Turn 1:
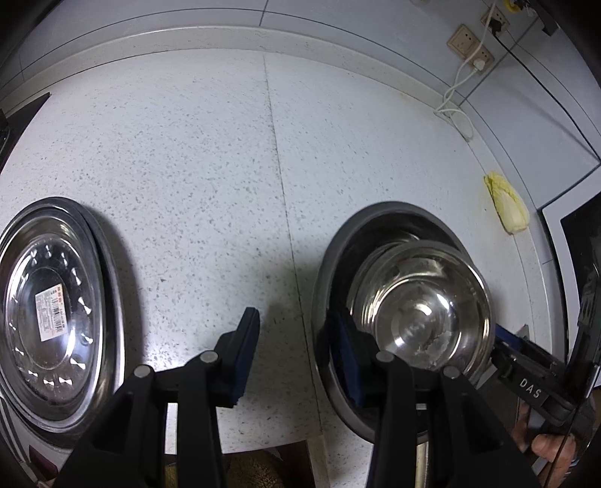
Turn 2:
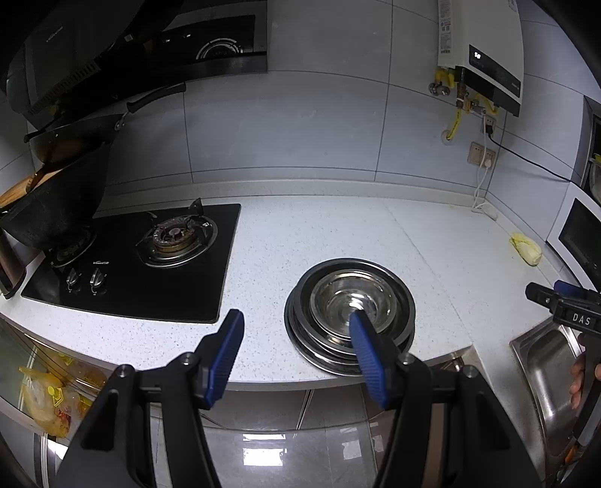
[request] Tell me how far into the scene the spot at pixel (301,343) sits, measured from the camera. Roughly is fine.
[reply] approx. 30 cm
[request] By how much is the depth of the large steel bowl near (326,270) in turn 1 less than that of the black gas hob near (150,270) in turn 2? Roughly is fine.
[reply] 29 cm
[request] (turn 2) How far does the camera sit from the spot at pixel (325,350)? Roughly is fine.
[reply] approx. 27 cm
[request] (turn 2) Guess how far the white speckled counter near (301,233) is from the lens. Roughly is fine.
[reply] approx. 55 cm
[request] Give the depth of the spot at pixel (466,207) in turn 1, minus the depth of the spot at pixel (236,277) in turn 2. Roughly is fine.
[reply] -12 cm
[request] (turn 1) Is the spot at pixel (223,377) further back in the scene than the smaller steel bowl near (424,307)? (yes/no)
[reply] no
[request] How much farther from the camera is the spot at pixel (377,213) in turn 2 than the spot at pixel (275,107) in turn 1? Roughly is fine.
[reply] 40 cm
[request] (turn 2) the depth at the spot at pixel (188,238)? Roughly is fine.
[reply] approx. 47 cm
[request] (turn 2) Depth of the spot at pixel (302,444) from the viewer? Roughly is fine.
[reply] approx. 74 cm
